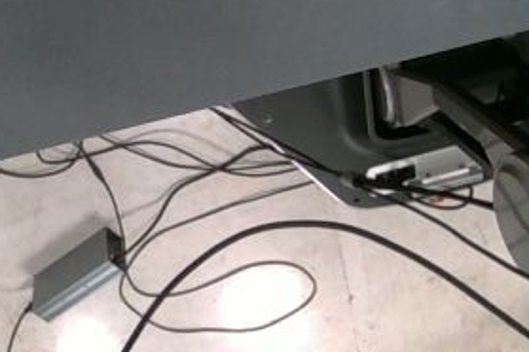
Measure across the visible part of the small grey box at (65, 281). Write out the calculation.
Real span ≈ 22.1 cm
Edges: (33, 304), (120, 244)
Span in pixels = √((120 − 33)² + (304 − 244)²) = 106 px
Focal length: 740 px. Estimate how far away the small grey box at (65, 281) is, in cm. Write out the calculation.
Depth = focal length × real span / span in pixels = 740 × 22.1 / 106 = 154.3 cm
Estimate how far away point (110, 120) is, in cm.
29.6
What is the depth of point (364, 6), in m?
0.28
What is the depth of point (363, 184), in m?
1.03
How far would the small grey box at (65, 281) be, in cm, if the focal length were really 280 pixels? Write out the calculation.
Depth = focal length × real span / span in pixels = 280 × 22.1 / 106 = 58.4 cm
